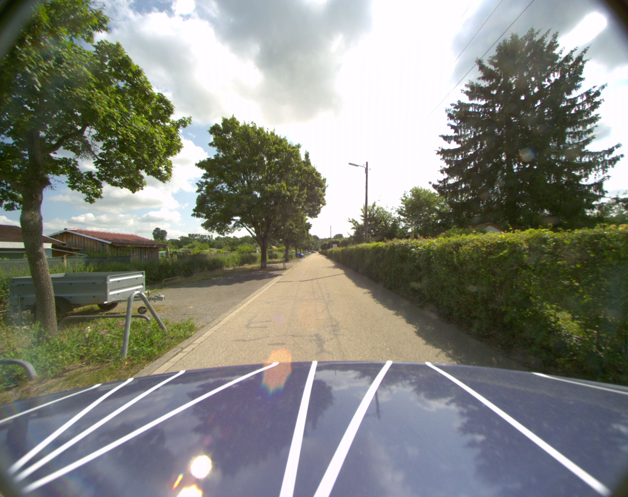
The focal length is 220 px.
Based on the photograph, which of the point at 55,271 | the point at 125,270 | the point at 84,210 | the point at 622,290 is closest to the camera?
the point at 622,290

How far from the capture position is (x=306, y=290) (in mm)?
9073

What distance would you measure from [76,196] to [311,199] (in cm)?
1178

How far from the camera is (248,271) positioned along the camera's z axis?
58.9 ft

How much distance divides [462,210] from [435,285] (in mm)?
14975

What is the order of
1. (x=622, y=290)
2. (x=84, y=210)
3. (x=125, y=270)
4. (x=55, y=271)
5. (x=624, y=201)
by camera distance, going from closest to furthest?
1. (x=622, y=290)
2. (x=84, y=210)
3. (x=55, y=271)
4. (x=125, y=270)
5. (x=624, y=201)

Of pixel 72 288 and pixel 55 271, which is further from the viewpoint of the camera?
pixel 55 271

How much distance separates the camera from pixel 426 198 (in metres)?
19.7

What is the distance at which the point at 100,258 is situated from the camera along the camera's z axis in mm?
11291

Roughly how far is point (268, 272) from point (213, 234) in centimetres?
591

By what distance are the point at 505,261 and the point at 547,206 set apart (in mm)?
15466

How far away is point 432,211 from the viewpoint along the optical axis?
62.3 feet

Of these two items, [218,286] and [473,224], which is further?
[473,224]

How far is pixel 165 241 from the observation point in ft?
208

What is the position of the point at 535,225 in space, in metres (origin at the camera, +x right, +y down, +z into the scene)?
(12.67, -1.48, 12.71)

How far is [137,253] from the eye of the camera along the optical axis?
14.5 meters

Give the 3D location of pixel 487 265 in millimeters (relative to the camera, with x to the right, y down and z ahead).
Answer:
(2669, 219, 3415)

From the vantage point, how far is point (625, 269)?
1.86m

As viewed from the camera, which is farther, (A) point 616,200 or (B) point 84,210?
(A) point 616,200

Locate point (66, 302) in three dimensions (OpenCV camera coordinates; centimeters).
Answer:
(-548, 114, 486)

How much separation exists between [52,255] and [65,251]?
55 cm

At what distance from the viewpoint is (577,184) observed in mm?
13803

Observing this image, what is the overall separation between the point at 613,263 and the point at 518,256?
37.2 inches
